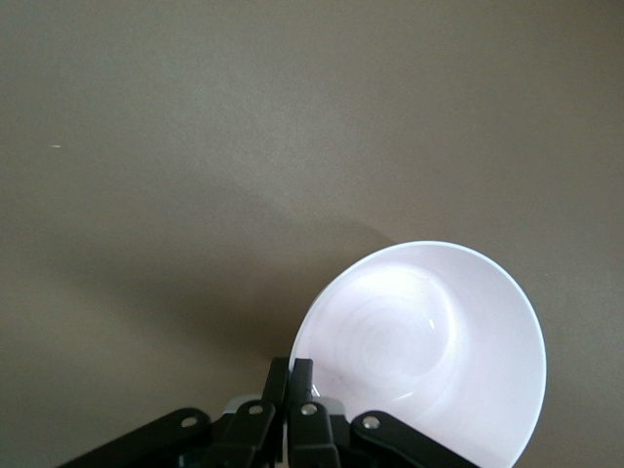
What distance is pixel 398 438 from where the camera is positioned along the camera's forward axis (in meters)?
0.102

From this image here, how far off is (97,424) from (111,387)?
0.026 m

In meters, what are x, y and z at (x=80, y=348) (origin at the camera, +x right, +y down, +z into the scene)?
(-0.150, 0.071, 0.240)

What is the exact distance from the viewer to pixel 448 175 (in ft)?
0.866

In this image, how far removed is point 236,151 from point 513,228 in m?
0.204

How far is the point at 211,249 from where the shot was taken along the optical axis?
9.69 inches

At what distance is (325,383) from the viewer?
0.664 ft

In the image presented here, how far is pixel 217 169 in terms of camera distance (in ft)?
0.795

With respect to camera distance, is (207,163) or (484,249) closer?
(207,163)

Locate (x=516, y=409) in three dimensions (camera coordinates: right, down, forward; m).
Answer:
(0.092, 0.078, 0.171)

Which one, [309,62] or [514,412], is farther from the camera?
[309,62]

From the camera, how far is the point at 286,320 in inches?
10.10

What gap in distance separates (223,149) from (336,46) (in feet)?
0.327

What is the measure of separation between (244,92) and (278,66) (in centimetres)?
2.7

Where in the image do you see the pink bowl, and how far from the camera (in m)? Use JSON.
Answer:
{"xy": [430, 350], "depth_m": 0.209}

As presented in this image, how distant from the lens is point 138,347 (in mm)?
245

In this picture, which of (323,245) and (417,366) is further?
(323,245)

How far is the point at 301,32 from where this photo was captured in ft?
0.791
